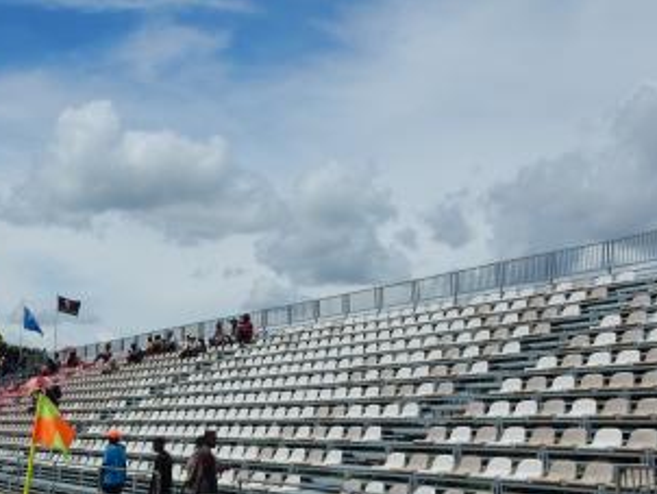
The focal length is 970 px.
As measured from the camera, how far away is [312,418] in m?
19.8

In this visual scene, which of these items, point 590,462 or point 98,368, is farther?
point 98,368

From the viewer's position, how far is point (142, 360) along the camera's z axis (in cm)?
3660

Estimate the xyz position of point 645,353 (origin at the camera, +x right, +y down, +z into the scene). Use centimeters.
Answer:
(483, 165, 1573)

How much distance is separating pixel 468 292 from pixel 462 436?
31.0 feet

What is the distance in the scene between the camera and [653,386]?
14089 millimetres

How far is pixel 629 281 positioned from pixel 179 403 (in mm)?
12953

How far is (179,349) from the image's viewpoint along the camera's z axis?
1399 inches

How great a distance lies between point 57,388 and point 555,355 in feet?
75.6

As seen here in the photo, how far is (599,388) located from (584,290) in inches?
238

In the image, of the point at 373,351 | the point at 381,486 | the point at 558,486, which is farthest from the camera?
the point at 373,351

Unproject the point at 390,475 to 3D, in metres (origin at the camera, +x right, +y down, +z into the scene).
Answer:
(0.91, 3.48, 15.04)

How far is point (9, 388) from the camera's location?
43.9 meters

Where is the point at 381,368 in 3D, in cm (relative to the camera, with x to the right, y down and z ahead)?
(112, 267, 2152)

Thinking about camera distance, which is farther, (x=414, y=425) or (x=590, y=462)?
(x=414, y=425)

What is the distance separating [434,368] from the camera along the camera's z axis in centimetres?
2003

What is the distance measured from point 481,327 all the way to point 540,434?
7.28 m

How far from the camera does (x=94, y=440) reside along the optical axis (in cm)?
2747

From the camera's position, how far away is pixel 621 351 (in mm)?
16258

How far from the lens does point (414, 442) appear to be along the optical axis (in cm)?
1596

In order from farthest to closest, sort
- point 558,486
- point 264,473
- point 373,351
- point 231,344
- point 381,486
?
point 231,344
point 373,351
point 264,473
point 381,486
point 558,486

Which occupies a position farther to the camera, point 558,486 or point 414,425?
point 414,425

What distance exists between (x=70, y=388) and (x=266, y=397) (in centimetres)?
1636
